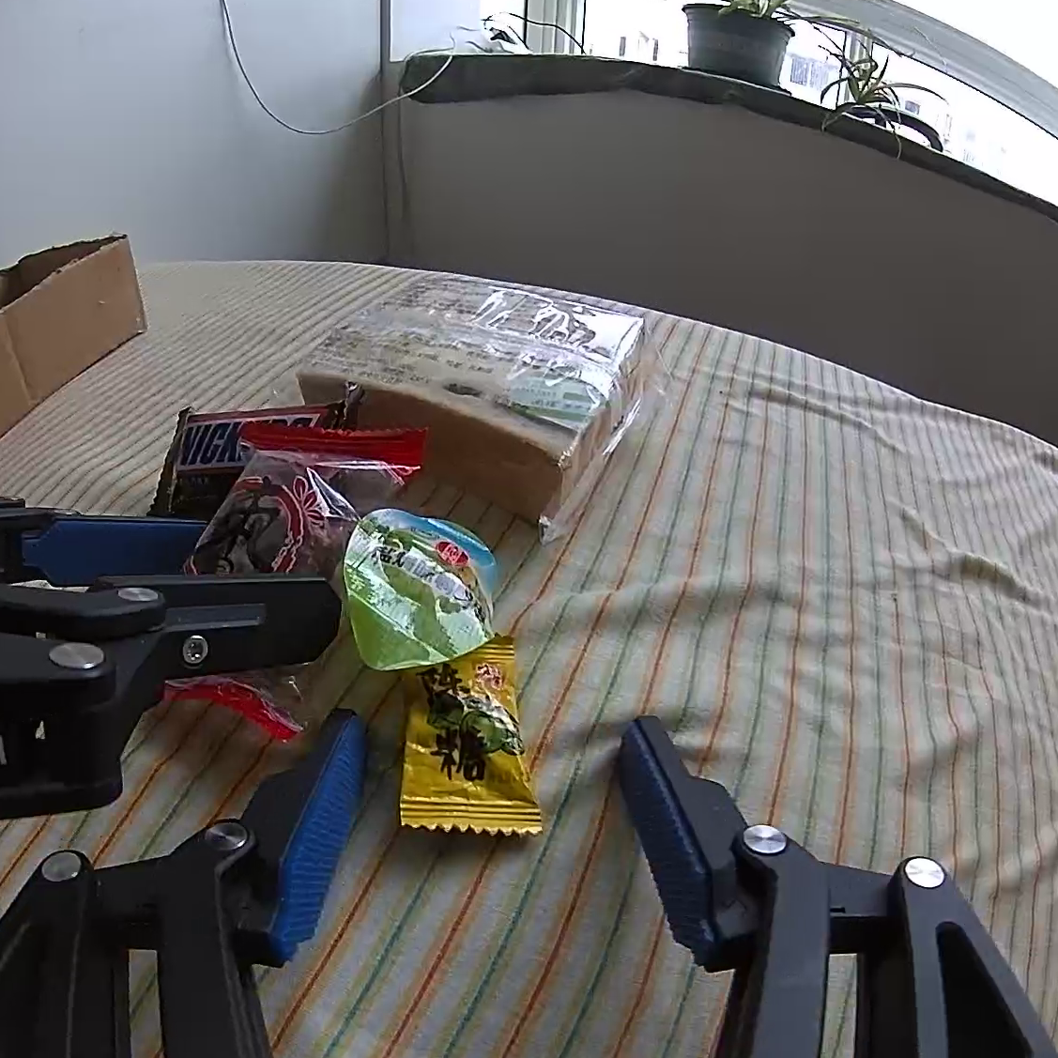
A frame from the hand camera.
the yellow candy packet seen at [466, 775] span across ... 0.023 m.
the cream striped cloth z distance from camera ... 0.148 m.
